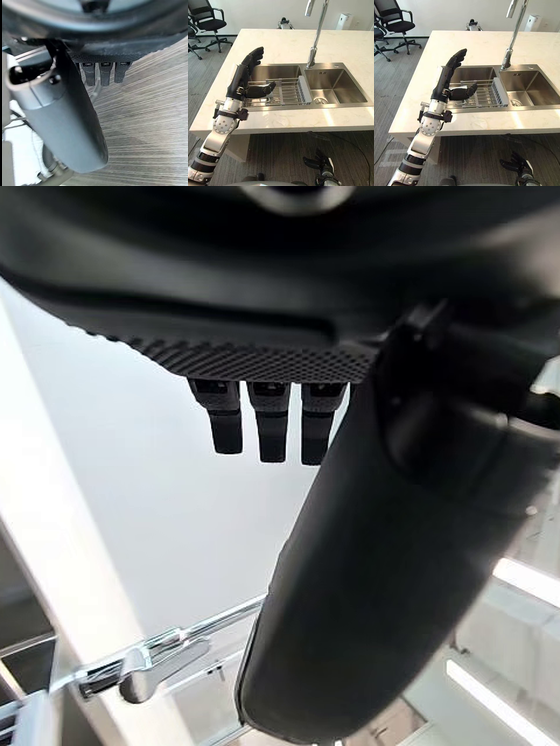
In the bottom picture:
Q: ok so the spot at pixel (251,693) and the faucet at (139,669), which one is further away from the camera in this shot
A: faucet at (139,669)
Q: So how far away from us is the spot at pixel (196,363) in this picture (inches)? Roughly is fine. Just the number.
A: 3
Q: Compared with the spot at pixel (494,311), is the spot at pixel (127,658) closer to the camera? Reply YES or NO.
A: NO.
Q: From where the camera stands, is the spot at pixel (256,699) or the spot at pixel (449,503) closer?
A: spot at pixel (449,503)
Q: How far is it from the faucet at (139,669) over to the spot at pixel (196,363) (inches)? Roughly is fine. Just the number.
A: 19
